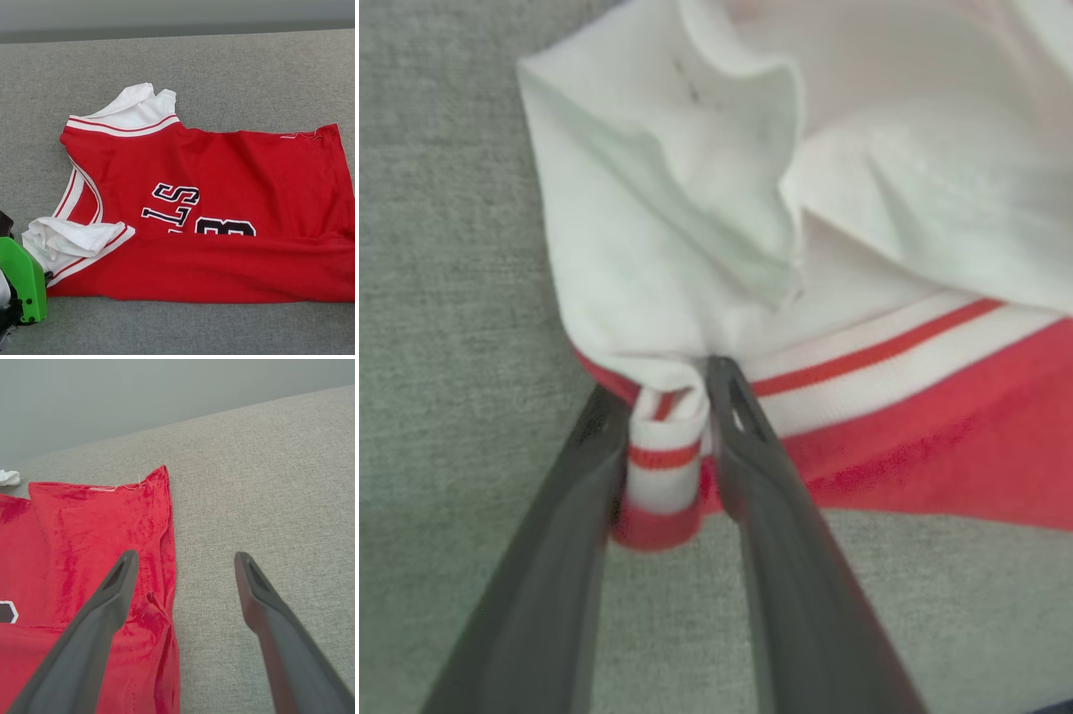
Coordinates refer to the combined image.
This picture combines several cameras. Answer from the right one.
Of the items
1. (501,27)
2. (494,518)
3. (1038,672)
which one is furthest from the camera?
(1038,672)

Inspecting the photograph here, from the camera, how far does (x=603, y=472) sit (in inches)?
2.86

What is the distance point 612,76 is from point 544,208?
2.3 centimetres

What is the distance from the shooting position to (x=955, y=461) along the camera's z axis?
11.3 centimetres

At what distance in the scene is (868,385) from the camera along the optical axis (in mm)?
101

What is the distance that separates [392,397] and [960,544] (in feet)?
0.431

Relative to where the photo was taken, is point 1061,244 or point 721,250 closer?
point 721,250

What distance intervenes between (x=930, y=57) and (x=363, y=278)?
0.337 feet

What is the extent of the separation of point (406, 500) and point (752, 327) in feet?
0.238

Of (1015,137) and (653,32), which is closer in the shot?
(653,32)

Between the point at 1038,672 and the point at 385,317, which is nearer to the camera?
the point at 385,317

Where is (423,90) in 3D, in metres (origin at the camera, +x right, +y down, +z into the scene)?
(-0.045, -0.041, 0.067)

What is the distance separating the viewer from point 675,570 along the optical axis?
0.344 feet

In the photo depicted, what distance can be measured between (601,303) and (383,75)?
4.8 centimetres

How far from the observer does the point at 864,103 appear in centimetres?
8.7

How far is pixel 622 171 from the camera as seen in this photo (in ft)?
0.260

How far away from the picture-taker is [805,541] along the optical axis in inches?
2.56

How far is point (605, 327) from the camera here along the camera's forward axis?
8.5 cm

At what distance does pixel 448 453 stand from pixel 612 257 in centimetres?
4.7

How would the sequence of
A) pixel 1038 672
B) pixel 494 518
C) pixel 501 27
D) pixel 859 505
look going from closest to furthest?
pixel 501 27, pixel 494 518, pixel 859 505, pixel 1038 672

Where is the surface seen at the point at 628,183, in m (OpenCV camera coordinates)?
(-0.015, -0.030, 0.080)

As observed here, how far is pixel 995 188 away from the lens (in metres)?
0.098

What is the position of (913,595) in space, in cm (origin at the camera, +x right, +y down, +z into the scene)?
(4.9, 5.9, 12.8)
